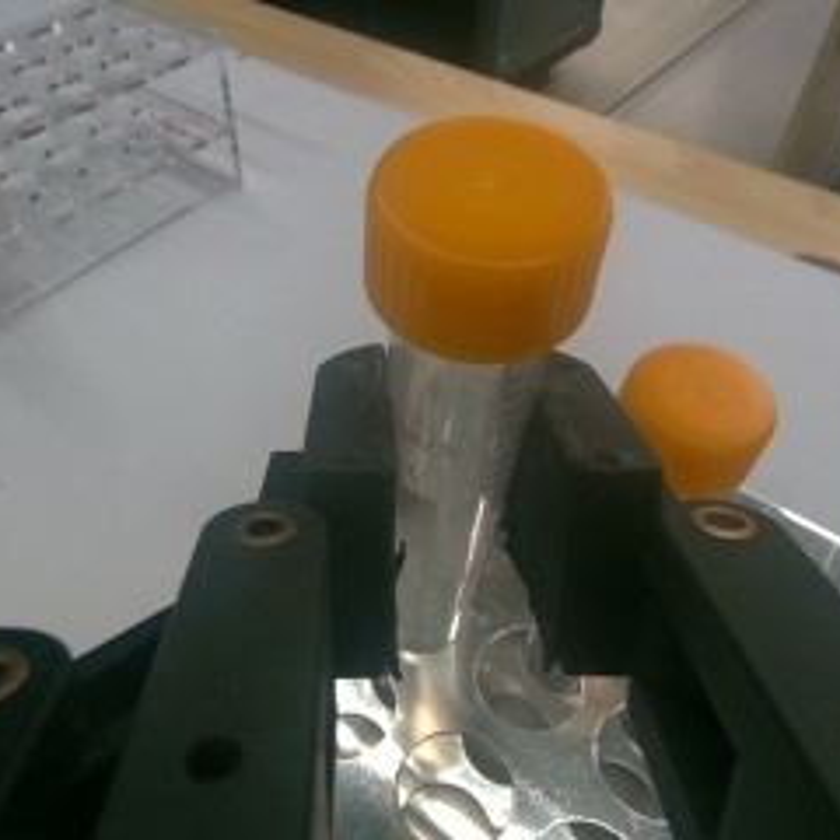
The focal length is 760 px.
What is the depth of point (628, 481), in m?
0.08
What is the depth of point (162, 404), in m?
0.28
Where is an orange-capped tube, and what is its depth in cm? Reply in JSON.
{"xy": [491, 197], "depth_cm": 6.0}
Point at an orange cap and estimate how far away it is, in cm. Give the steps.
Location: (698, 393)
Endpoints: (667, 346), (742, 477)
Apparent size = sqrt((742 - 667)^2 + (477 - 346)^2) = 151 px
Actual size ≈ 2.1 cm
Distance = focal length * actual size / apparent size = 760 * 2.1 / 151 = 10.6 cm
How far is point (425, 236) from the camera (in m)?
0.06
